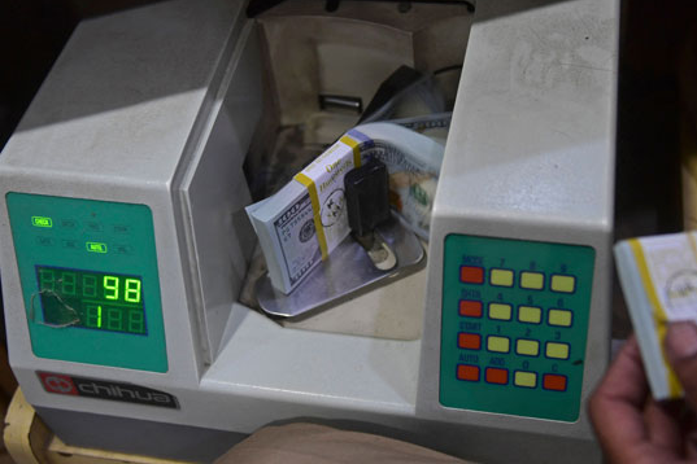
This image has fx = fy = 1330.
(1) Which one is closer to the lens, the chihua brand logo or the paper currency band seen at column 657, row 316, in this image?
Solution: the paper currency band
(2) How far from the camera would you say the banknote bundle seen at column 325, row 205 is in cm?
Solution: 72.3 cm
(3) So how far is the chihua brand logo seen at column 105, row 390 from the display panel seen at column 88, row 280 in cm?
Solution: 6.3 cm
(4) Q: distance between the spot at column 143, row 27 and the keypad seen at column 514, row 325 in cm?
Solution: 26.4 cm
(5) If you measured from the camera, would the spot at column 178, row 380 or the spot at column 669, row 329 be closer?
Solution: the spot at column 669, row 329
